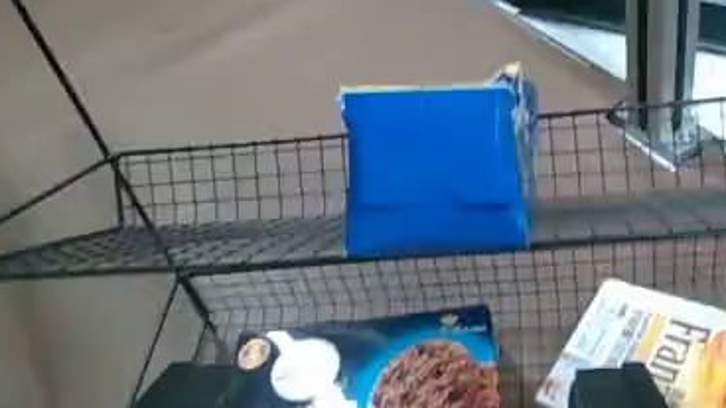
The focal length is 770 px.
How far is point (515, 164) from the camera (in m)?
0.24
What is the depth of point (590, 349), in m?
0.44
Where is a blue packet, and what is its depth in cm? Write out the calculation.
Pixel: (440, 154)
Endpoints: (437, 86), (444, 254)
Span in pixels = √((444 − 437)² + (254 − 86)²) = 168 px
True span ≈ 5.2 cm
Distance = focal length × true span / span in pixels = 770 × 5.2 / 168 = 23.8 cm
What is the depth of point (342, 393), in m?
0.42
